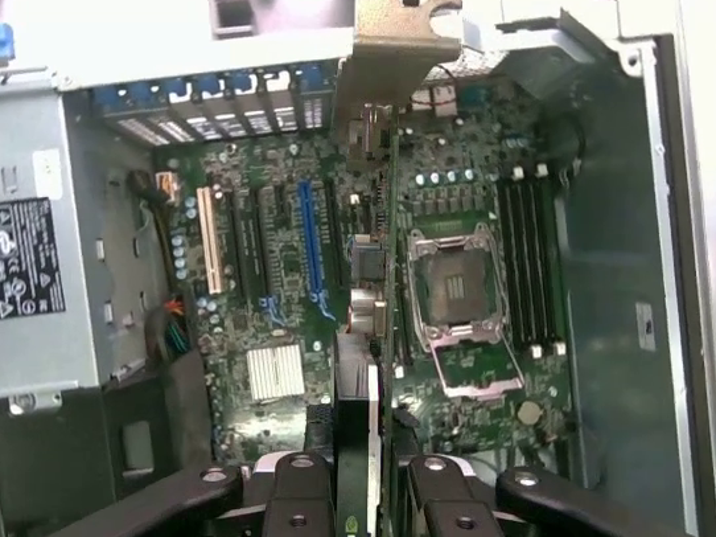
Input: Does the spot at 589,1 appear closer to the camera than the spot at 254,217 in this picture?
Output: yes
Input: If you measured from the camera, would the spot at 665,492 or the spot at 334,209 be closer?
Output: the spot at 665,492
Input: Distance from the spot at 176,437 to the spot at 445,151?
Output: 30.1 cm
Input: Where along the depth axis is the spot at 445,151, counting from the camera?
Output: 43.8 cm
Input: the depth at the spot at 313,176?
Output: 43.1 cm
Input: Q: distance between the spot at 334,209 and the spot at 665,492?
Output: 29.7 cm
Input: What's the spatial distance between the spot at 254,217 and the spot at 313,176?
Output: 6.0 cm
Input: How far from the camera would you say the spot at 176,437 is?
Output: 32.9 cm
